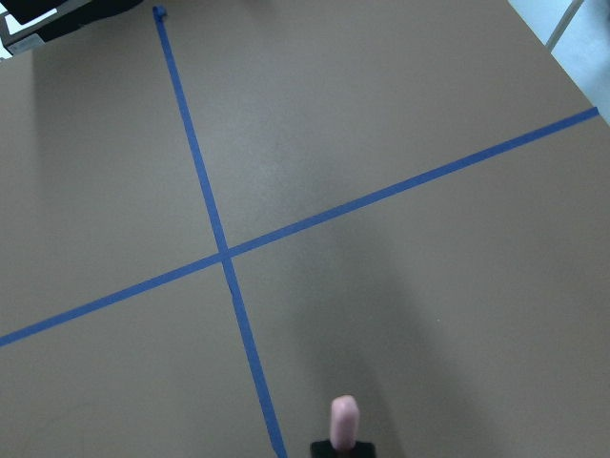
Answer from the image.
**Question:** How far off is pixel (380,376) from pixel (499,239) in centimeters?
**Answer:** 16.4 cm.

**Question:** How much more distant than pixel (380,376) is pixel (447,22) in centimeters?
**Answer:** 13.9 cm.

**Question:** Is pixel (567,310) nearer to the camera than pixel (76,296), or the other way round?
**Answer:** Pixel (567,310).

